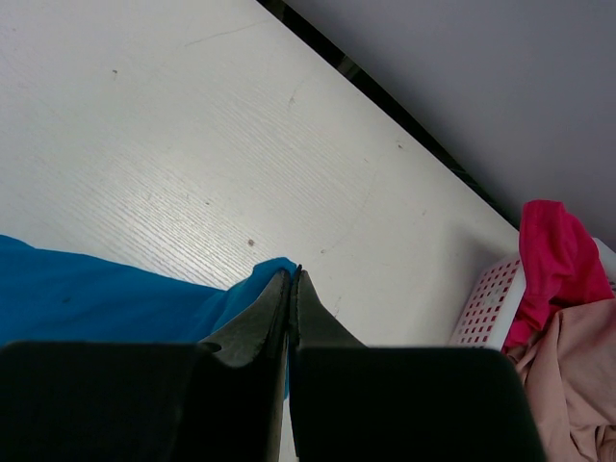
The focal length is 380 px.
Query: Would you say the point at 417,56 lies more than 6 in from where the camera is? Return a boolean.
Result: true
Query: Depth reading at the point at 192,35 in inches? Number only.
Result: 15.1
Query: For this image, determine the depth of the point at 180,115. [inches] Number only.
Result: 14.4
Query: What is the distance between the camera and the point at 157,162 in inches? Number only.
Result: 13.9
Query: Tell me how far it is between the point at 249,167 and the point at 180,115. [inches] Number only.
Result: 3.3
